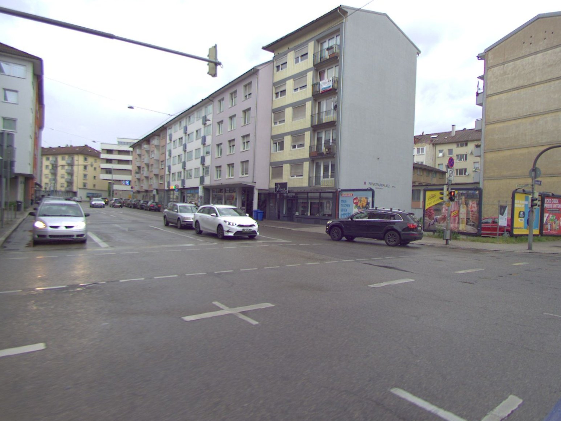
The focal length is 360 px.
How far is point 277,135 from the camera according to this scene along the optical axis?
3788 centimetres

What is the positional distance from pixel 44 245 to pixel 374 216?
1394cm

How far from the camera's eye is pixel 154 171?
71470 millimetres

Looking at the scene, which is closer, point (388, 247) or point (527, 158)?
point (388, 247)

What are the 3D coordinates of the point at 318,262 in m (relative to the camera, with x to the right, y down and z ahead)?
(1.12, 1.48, 10.62)

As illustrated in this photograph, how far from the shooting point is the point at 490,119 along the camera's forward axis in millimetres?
36799

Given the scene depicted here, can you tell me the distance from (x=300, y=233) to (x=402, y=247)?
28.3ft

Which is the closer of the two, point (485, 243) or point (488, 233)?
point (485, 243)

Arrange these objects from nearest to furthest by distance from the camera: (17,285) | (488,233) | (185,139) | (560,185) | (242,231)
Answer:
(17,285) → (242,231) → (488,233) → (560,185) → (185,139)

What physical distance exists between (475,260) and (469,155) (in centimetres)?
6708

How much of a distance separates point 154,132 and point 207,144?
28848 mm

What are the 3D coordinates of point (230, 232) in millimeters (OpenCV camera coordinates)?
(-2188, 945, 16082)

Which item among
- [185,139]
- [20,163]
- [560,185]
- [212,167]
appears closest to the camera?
[560,185]

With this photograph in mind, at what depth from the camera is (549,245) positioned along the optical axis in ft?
66.5

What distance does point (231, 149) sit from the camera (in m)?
43.6

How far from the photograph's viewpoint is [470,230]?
71.9ft

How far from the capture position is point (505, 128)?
35.4 meters

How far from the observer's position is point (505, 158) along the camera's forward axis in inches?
1391

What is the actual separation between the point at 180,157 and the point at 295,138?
30896 millimetres

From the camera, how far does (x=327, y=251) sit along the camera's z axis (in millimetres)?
13396

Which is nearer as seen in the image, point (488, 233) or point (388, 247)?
point (388, 247)

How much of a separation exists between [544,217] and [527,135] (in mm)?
13526

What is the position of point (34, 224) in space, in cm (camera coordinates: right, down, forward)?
(-868, 46, 1305)
